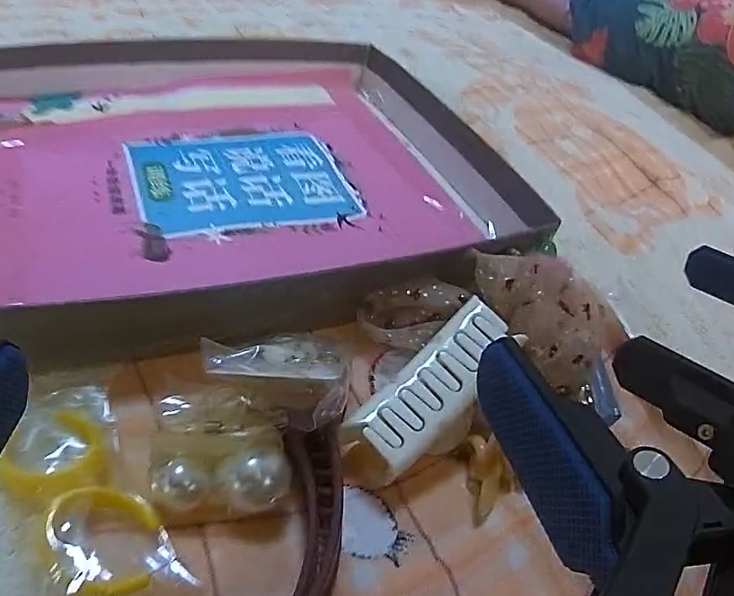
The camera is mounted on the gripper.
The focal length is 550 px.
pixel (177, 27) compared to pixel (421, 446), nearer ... pixel (421, 446)
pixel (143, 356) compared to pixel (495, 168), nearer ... pixel (143, 356)
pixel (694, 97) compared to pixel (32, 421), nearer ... pixel (32, 421)
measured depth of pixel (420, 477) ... 20.0 cm
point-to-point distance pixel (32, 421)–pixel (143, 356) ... 5.2 cm
